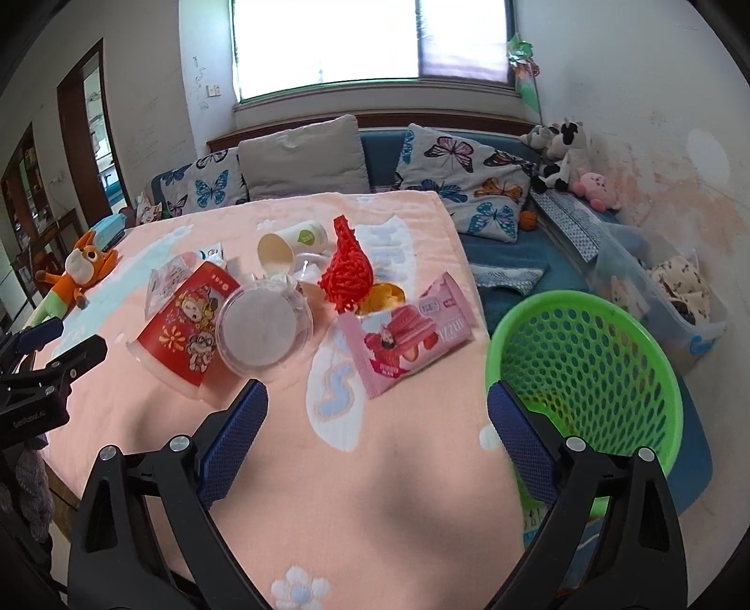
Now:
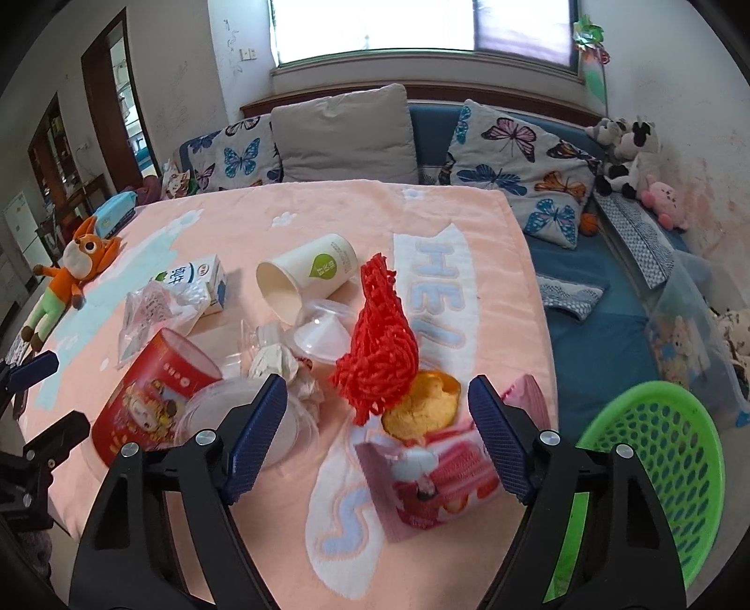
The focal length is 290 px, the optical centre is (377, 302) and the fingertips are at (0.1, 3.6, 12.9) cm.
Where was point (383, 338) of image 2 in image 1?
[350, 254]
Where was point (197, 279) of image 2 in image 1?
[209, 256]
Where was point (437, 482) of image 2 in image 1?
[393, 333]
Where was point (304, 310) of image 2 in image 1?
[295, 263]
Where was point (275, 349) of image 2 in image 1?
[281, 275]
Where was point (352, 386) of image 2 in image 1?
[332, 282]
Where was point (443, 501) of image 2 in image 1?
[401, 350]
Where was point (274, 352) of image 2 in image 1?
[281, 276]
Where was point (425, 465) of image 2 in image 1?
[383, 319]
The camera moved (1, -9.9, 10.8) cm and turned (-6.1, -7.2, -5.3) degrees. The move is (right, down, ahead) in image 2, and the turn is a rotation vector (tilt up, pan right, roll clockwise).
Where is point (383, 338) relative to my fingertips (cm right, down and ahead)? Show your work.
Same point in image 1: (350, 254)
Lens distortion: small
With the camera's turn undone = (350, 254) rotated by (6.1, 7.2, 5.3) degrees = (392, 221)
Disparity in y = 221 − 338 = -117 px
Pixels from centre = 221 − 302 = -81 px
Depth = (focal length × move down − pixels from centre × move ahead) ÷ disparity = (290 × (-9.9) − (-81) × 10.8) ÷ (-117) = (-2871 − (-874.8)) ÷ (-117) = -1996.2 ÷ (-117) = 17.1 cm
Right of the camera = (x − centre x) × depth ÷ focal length = (383 − 377) × 17.1 ÷ 290 = 0.4 cm
Down from the camera = (y − centre y) × depth ÷ focal length = (338 − 302) × 17.1 ÷ 290 = 2.1 cm
From the fingertips = (right, down, depth) − fingertips = (0.4, 2.1, 17.1) − (0.1, 3.6, 12.9) = (0.3, -1.5, 4.2) cm
Between the fingers? no
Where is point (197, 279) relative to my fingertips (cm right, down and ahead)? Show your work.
Same point in image 1: (209, 256)
Lens distortion: too large to triangulate
Depth by eye ≈ 27.3 cm
Right of the camera ≈ -19.9 cm
Down from the camera ≈ -2.5 cm
From the fingertips = (right, down, depth) − fingertips = (-19.9, -2.5, 27.3) − (0.1, 3.6, 12.9) = (-20.0, -6.1, 14.4) cm
Between the fingers? no
